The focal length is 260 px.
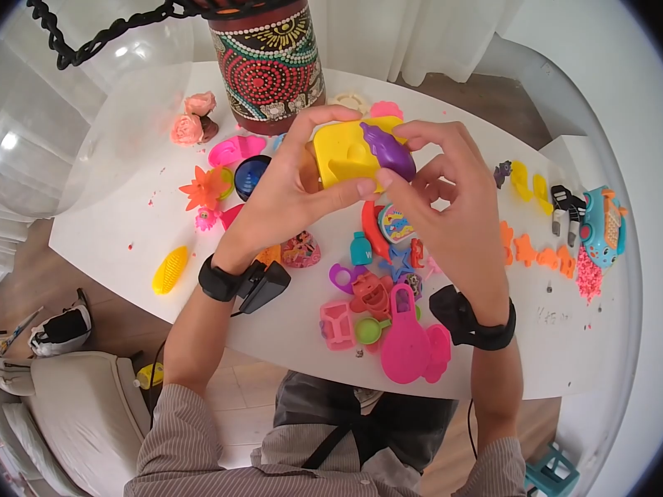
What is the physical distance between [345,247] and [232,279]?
161 millimetres

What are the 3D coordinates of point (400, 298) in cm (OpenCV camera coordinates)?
(8.9, 6.4, 31.7)

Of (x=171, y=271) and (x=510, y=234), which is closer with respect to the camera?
(x=171, y=271)

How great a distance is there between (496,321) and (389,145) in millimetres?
172

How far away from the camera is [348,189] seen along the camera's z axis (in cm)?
19.7

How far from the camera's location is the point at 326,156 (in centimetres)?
20.1

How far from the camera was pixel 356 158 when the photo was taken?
204 mm

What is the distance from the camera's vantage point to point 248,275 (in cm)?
25.6

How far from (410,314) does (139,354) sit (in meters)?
1.08

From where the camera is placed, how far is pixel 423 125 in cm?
16.4

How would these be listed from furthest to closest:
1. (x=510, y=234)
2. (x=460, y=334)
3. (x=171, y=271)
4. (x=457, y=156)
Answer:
(x=510, y=234), (x=171, y=271), (x=460, y=334), (x=457, y=156)

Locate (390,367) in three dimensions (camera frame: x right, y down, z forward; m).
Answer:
(0.077, 0.151, 0.294)

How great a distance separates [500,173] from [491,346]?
0.28 meters

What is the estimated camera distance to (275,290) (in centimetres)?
26.3

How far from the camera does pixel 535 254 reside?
33.4cm

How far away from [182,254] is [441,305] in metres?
0.32

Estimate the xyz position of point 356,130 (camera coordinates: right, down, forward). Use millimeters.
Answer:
(22, -98, 195)

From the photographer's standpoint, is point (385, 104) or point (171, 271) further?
point (385, 104)

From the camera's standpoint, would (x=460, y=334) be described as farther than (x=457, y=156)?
Yes

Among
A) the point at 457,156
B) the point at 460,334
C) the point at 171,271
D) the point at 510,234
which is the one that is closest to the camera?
the point at 457,156

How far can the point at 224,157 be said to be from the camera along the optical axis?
329mm

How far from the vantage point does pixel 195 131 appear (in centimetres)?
28.3

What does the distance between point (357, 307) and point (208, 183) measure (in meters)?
0.26
